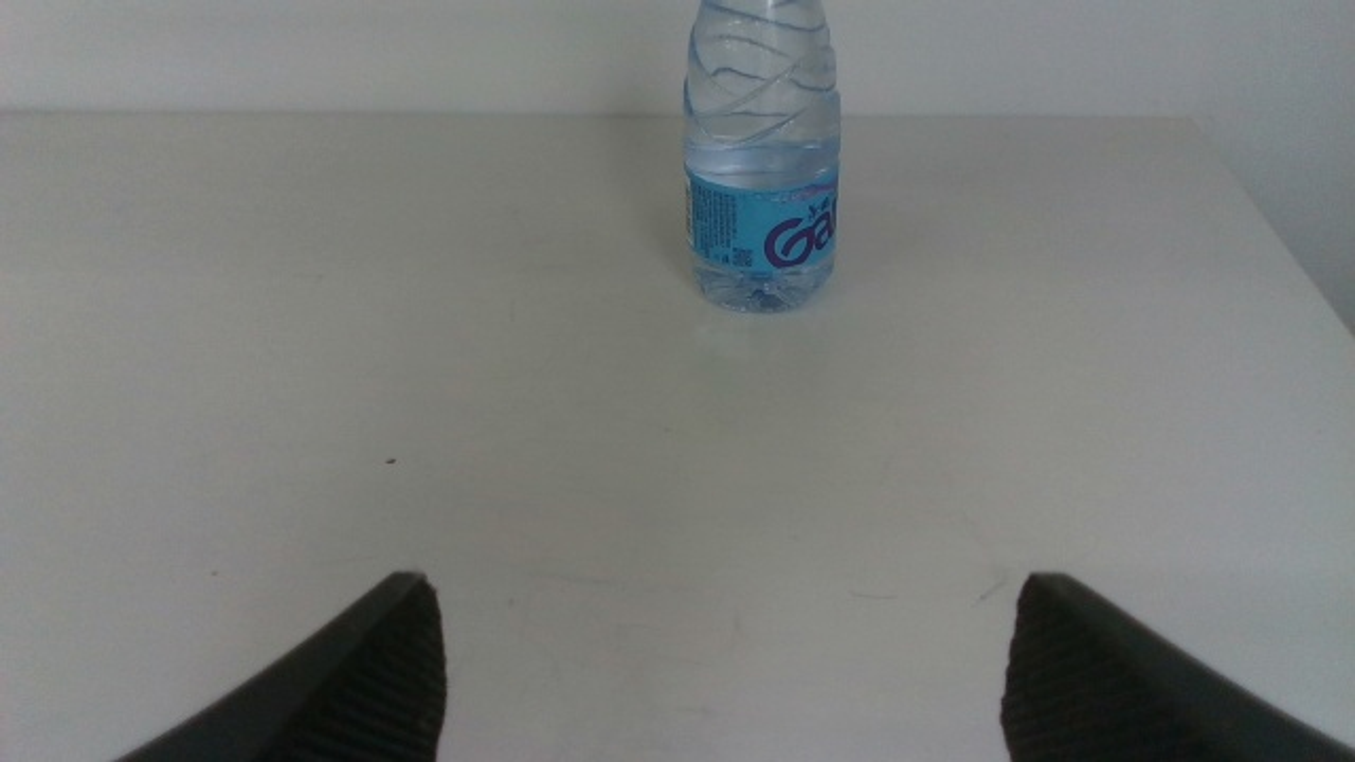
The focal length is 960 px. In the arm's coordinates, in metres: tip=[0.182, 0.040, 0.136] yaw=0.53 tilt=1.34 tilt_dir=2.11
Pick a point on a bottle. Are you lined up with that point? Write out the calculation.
Bottle: at (759, 94)
Where the gripper would land if it went straight down: below the image
Gap right in the image ~ 0.022 m
Gap up in the image ~ 0.295 m
Image right, in the arm's axes = (cos(yaw), sin(yaw)) = (cos(0.53), sin(0.53)) = (0.863, 0.506)
Image up, in the arm's axes = (-sin(yaw), cos(yaw)) = (-0.506, 0.863)
Move = gap right * image right + gap up * image up = 0.022 * (0.863, 0.506) + 0.295 * (-0.506, 0.863) = (-0.130, 0.266) m
Goal = tip + move = (0.182, 0.040) + (-0.130, 0.266) = (0.052, 0.306) m
Length of the move = sqrt((-0.130)**2 + 0.266**2) = 0.296 m
Lined up (within 0.02 m)? 0.296 >= 0.02, so no
